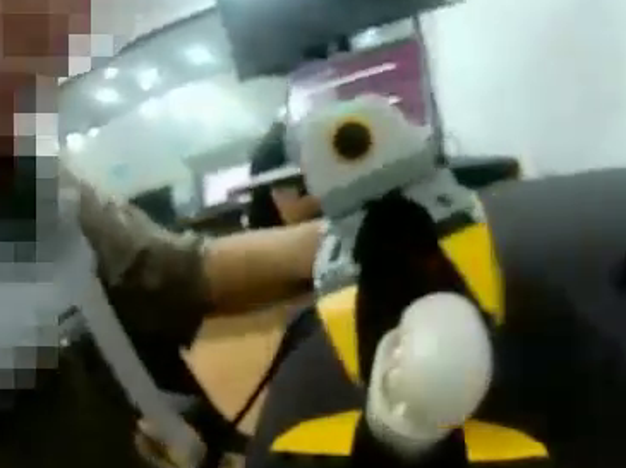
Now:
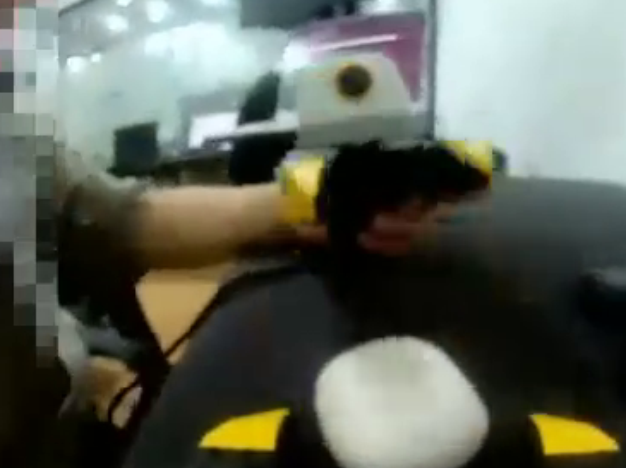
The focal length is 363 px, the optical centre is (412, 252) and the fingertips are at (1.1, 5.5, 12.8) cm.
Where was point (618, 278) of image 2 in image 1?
out of view
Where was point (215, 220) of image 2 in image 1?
[276, 258]
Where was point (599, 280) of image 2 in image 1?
out of view
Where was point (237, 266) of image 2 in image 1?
[296, 306]
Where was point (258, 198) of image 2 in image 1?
[309, 231]
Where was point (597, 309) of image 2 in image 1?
out of view
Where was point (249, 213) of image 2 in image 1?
[305, 246]
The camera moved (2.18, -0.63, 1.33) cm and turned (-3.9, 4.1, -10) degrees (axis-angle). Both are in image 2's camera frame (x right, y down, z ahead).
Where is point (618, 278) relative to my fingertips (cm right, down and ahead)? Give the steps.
Same point in image 1: out of view, so can't triangulate
Depth: about 19.0 cm
Right of the camera: about 12.2 cm
Down from the camera: about 1.6 cm
From the fingertips = (right, down, depth) - fingertips = (12.2, 1.6, 19.0) - (1.1, 5.5, 12.8) = (11.1, -3.9, 6.2) cm
Is that point where the fingertips would close? no
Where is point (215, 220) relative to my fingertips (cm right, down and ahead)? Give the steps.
Same point in image 1: (276, 258)
Lens distortion: too large to triangulate
Depth: about 28.9 cm
Right of the camera: about -17.6 cm
Down from the camera: about -2.8 cm
From the fingertips = (right, down, depth) - fingertips = (-17.6, -2.8, 28.9) - (1.1, 5.5, 12.8) = (-18.7, -8.3, 16.1) cm
Is that point where the fingertips would close? no
